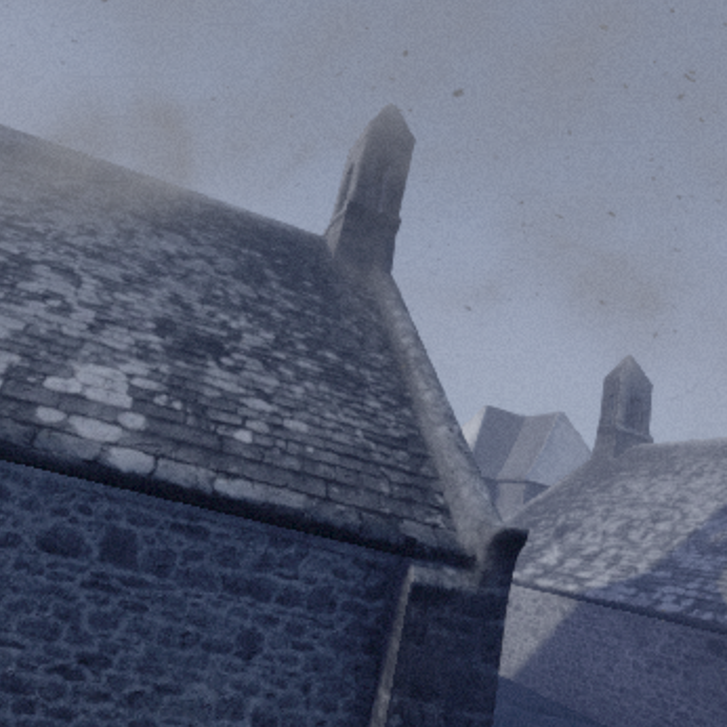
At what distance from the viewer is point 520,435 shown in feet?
132

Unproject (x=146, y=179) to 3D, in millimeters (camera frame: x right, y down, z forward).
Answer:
(-4747, -4026, 14197)

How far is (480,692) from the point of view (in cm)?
774

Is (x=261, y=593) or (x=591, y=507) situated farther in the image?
(x=591, y=507)

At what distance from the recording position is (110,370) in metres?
8.27

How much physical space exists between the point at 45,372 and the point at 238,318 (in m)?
3.44

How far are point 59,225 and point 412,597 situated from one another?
26.1 ft

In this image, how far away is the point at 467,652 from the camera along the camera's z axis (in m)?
7.74

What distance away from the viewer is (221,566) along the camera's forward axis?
24.2 ft

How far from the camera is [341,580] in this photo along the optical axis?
25.5 ft

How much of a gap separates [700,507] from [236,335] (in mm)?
16472

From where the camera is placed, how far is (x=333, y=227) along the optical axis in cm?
1542

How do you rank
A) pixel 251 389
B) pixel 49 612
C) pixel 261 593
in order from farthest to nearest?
pixel 251 389 → pixel 261 593 → pixel 49 612

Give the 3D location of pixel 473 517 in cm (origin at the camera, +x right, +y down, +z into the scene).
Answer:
(133, 184, 845)

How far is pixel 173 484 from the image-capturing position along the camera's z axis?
23.5 feet

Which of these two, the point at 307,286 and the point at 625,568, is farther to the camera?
the point at 625,568

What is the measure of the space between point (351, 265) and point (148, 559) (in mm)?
8737

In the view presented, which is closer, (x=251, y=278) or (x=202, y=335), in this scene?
(x=202, y=335)

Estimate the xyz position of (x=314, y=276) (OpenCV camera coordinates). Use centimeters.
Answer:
(-100, -177, 1324)

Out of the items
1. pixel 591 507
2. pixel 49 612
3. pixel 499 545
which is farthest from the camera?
pixel 591 507

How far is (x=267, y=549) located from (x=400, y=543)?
4.92 feet

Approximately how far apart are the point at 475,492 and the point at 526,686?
1496cm

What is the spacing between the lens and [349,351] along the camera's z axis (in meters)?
11.2
